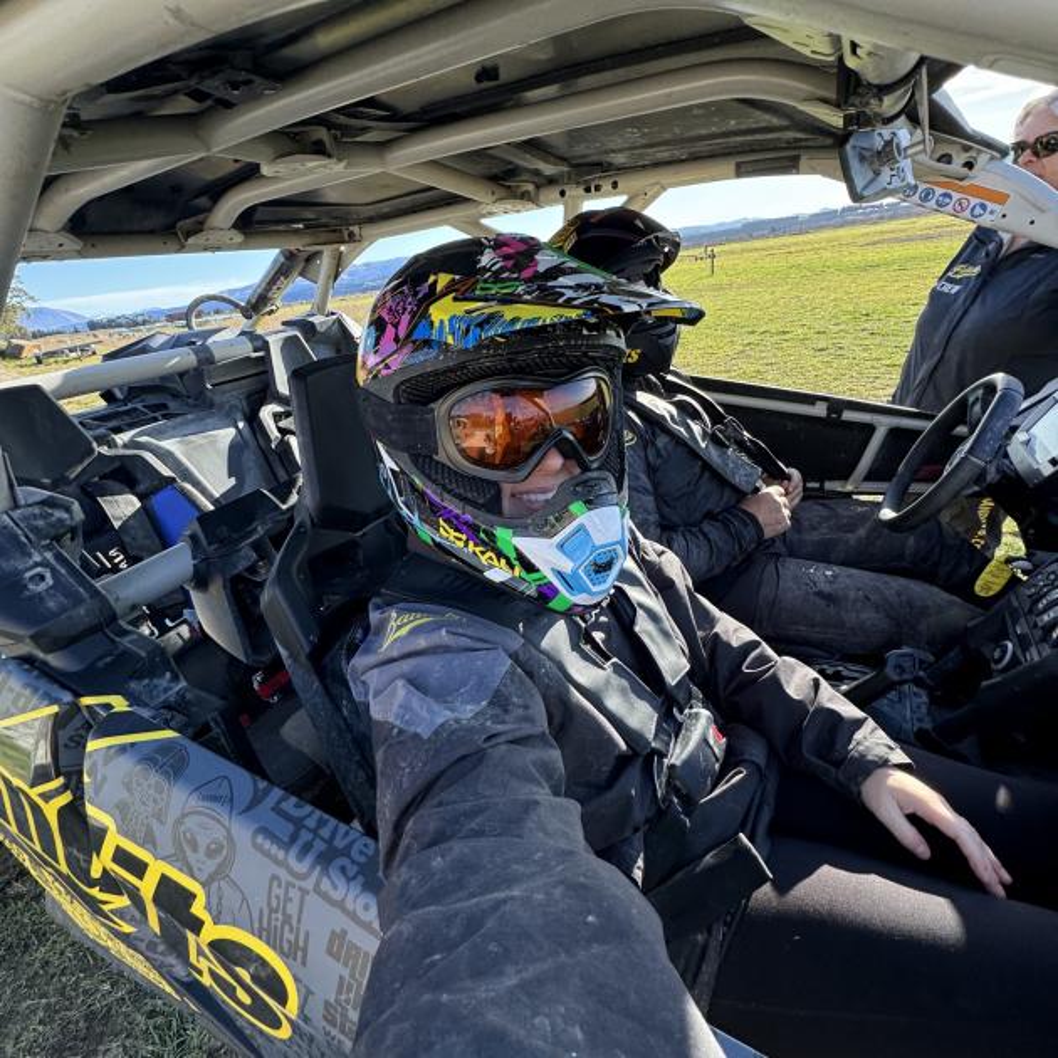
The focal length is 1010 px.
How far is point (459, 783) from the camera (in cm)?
75.9
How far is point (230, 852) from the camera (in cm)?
85.5
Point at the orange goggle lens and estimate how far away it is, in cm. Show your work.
Position in the image: (529, 420)
Endpoints: (450, 434), (612, 407)
Apparent size = √((612 - 450)² + (434 - 407)²) = 164 px
True size ≈ 15.1 cm
Distance = focal length × true size / apparent size = 1010 × 15.1 / 164 = 93.0 cm
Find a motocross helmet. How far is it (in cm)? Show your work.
Position in the image: (506, 407)
Endpoints: (476, 239), (543, 602)
Apparent size = √((543 - 476)² + (602 - 239)²) = 369 px
True size ≈ 34.0 cm
Distance = focal length × true size / apparent size = 1010 × 34.0 / 369 = 93.1 cm
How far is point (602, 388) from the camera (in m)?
0.995
